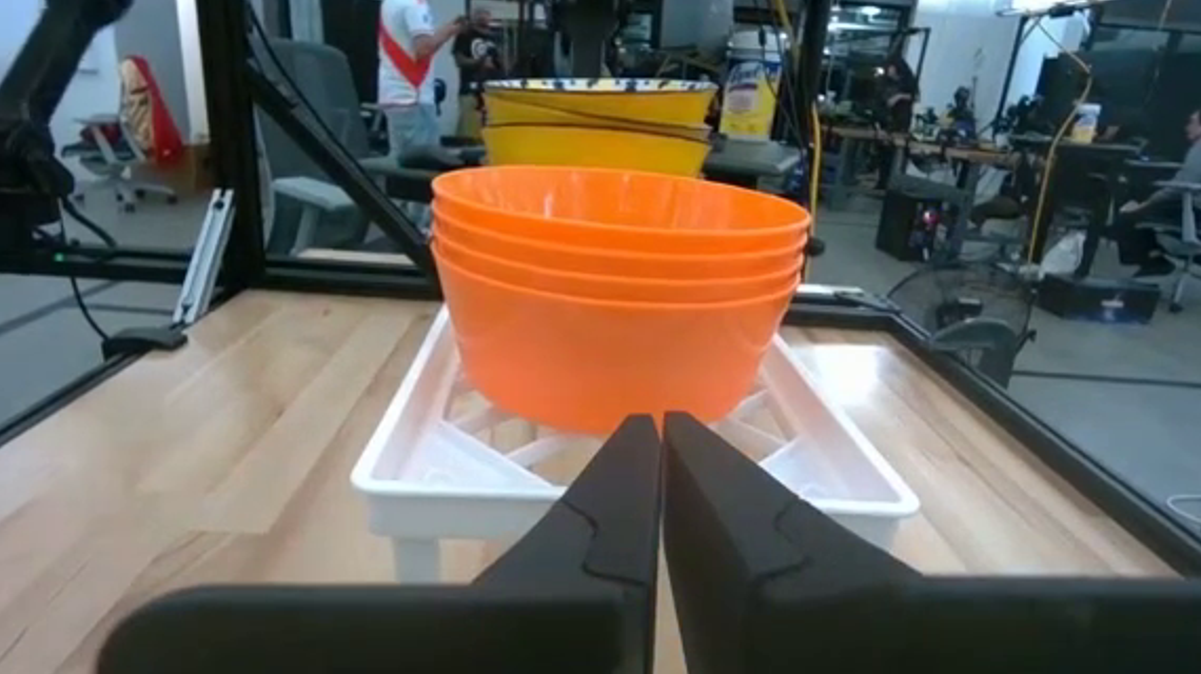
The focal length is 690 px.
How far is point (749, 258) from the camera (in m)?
0.181
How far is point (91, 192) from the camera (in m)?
4.505
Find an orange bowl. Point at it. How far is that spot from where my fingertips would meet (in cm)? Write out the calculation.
Where the fingertips would meet: at (663, 441), depth ≈ 10.9 cm
Orange bowl: at (660, 201), depth ≈ 27.0 cm
Ahead = object depth - fingertip depth = 27.0 - 10.9 = 16.1 cm
Right of the fingertips ≈ 1.5 cm
Down from the fingertips ≈ -6.7 cm
Distance = sqrt(ahead^2 + right^2 + down^2) = sqrt(16.1^2 + 1.5^2 + (-6.7)^2) = 17.5 cm
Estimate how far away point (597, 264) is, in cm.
17.4
